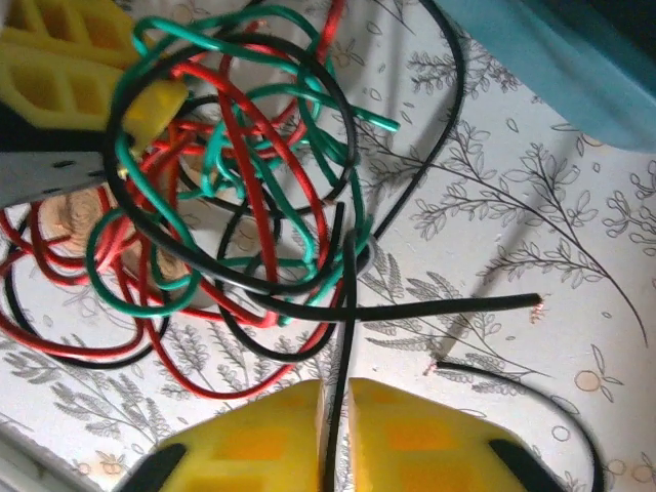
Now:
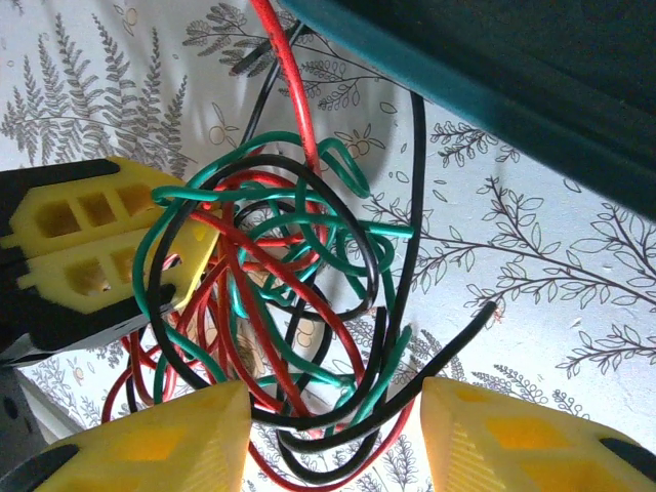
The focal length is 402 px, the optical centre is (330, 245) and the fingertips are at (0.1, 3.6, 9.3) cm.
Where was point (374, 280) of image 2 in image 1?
[352, 158]
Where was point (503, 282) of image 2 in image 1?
[447, 200]
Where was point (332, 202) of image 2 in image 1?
[329, 84]
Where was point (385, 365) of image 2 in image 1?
[346, 249]
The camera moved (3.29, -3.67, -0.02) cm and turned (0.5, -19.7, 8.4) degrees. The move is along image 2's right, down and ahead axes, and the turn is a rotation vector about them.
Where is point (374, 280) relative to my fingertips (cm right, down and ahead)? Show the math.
Same point in image 1: (352, 158)
Lens distortion: small
With the camera's turn undone = (352, 158) rotated by (-0.5, 19.7, -8.4) degrees = (484, 142)
Shift in y = 142 − 280 = -138 px
Pixels from centre = 142 − 245 = -103 px
Depth = (focal length × move down − pixels from centre × move ahead) ÷ shift = (402 × (-3.67) − (-103) × (-0.02)) ÷ (-138) = (-1475.34 − 2.06) ÷ (-138) = -1477.4 ÷ (-138) = 10.7 cm
Right of the camera = (x − centre x) × depth ÷ focal length = (374 − 330) × 10.7 ÷ 402 = 1.2 cm
Down from the camera = (y − centre y) × depth ÷ focal length = (280 − 245) × 10.7 ÷ 402 = 0.9 cm
From the fingertips = (right, down, depth) − fingertips = (1.2, 0.9, 10.7) − (0.1, 3.6, 9.3) = (1.1, -2.7, 1.4) cm
Would closing now pinch that exact spot? no
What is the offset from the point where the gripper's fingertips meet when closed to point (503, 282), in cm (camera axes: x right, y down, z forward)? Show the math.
Same point in image 1: (447, 200)
Lens distortion: small
With the camera's turn undone = (447, 200) rotated by (-0.5, 19.7, -8.4) degrees = (611, 165)
Shift in y = 165 − 282 = -117 px
Pixels from centre = 165 − 245 = -80 px
Depth = (focal length × move down − pixels from centre × move ahead) ÷ shift = (402 × (-3.67) − (-80) × (-0.02)) ÷ (-117) = (-1475.34 − 1.6) ÷ (-117) = -1476.94 ÷ (-117) = 12.6 cm
Right of the camera = (x − centre x) × depth ÷ focal length = (503 − 330) × 12.6 ÷ 402 = 5.4 cm
Down from the camera = (y − centre y) × depth ÷ focal length = (282 − 245) × 12.6 ÷ 402 = 1.2 cm
From the fingertips = (right, down, depth) − fingertips = (5.4, 1.2, 12.6) − (0.1, 3.6, 9.3) = (5.3, -2.4, 3.3) cm
Would closing now pinch that exact spot? no
